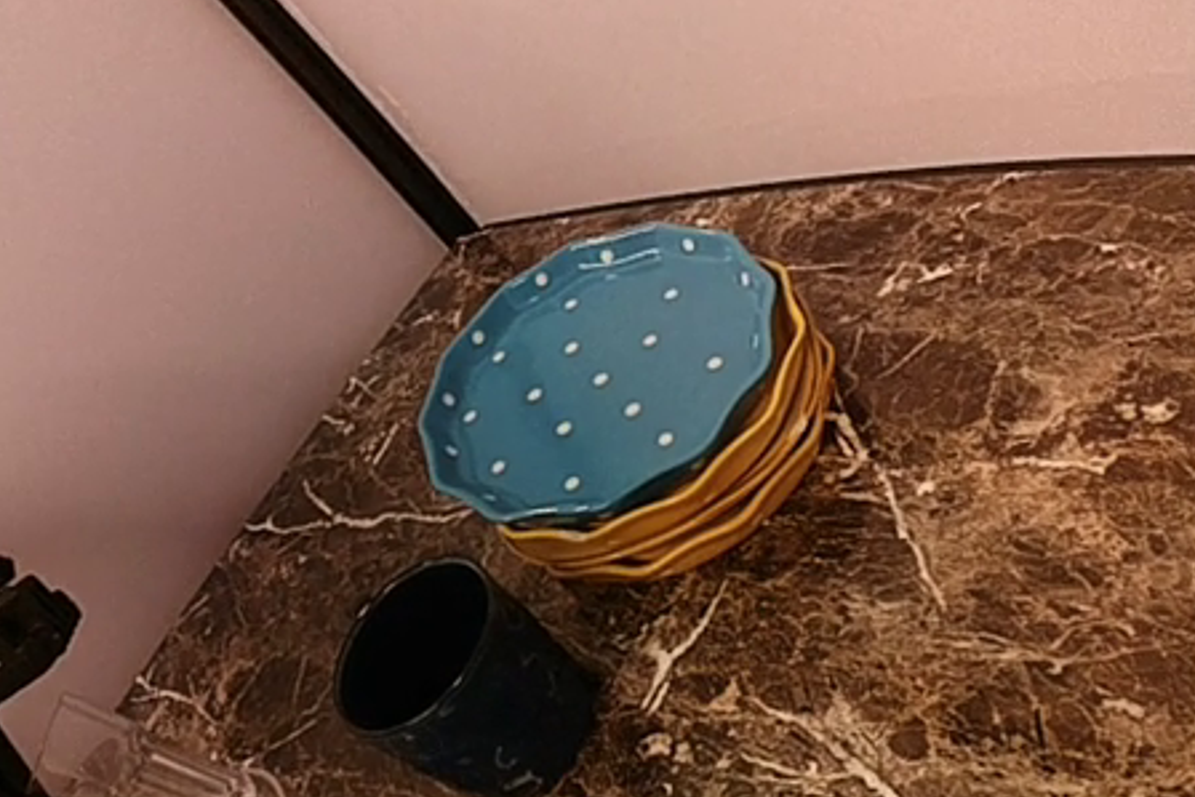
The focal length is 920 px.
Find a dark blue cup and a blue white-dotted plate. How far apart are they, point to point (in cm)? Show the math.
Dark blue cup: at (460, 683), depth ≈ 34.7 cm
Blue white-dotted plate: at (606, 369), depth ≈ 45.8 cm
Offset in the image plane ≈ 15.4 cm
Depth offset = 45.8 - 34.7 = 11.1 cm
Straight-line distance = √(offset in the image plane² + depth offset²) = √(15.4² + 11.1²) = 19.0 cm
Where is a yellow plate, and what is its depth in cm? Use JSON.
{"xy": [548, 547], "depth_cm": 42.4}
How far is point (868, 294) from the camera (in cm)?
45.5
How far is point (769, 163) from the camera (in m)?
0.596
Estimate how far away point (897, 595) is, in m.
0.340
